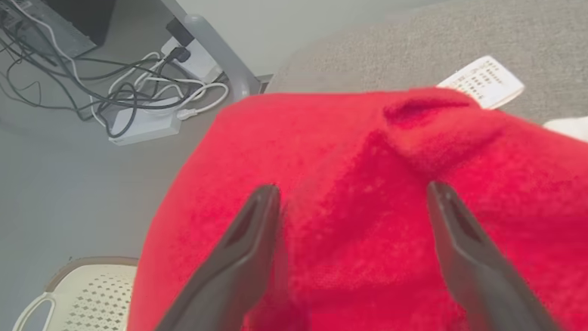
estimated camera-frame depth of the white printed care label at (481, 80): 20.5 cm.
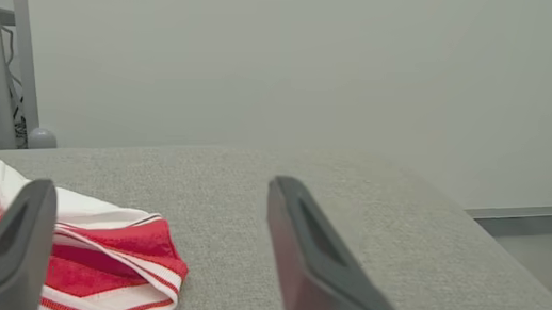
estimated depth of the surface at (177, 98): 71.1 cm.
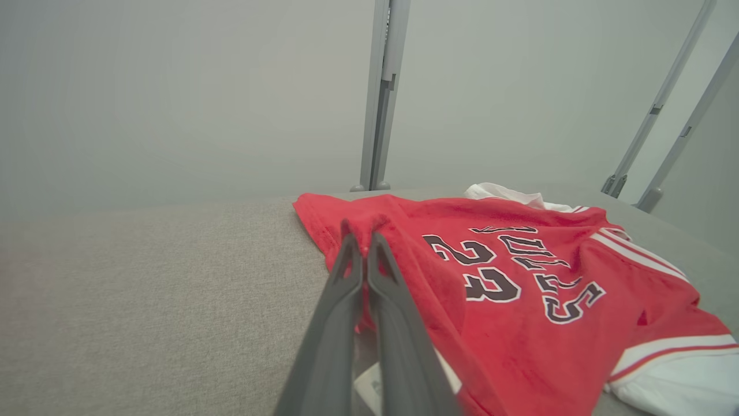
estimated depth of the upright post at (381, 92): 62.8 cm.
